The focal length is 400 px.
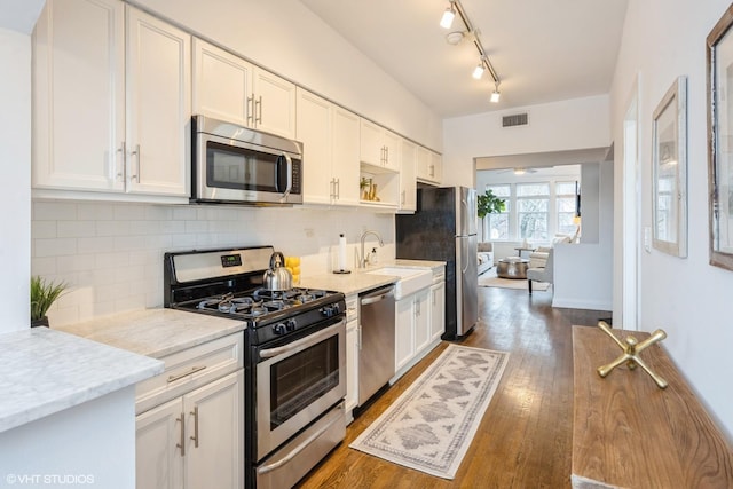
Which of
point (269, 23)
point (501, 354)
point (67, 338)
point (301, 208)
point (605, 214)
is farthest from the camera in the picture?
point (605, 214)

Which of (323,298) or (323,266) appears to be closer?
(323,298)

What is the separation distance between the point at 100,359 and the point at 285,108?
186cm

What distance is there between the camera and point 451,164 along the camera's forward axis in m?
5.40

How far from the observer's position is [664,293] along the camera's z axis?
162 cm

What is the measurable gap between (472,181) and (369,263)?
2.15 m

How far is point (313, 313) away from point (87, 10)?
5.31 ft

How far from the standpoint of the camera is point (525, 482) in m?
2.11

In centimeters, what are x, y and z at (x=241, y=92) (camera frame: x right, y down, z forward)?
(-68, -83, 216)

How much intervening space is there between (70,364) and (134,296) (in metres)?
1.09

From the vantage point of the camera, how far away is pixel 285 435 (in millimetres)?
1977

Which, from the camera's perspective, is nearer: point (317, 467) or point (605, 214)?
point (317, 467)

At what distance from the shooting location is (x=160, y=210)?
2109mm

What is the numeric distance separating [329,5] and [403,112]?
1672 mm

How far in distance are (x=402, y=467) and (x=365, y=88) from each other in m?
2.89

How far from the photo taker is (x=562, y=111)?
4762 millimetres

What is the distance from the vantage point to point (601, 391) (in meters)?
1.22

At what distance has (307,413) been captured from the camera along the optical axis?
2.14m

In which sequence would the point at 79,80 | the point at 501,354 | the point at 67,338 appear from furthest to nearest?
the point at 501,354 > the point at 79,80 > the point at 67,338

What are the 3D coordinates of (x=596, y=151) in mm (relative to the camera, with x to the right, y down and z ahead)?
(2867, -1158, 4969)

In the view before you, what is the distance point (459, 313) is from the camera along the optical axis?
15.0 feet

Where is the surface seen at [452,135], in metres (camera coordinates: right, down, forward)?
(1.17, -1.47, 5.38)

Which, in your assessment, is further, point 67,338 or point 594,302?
point 594,302
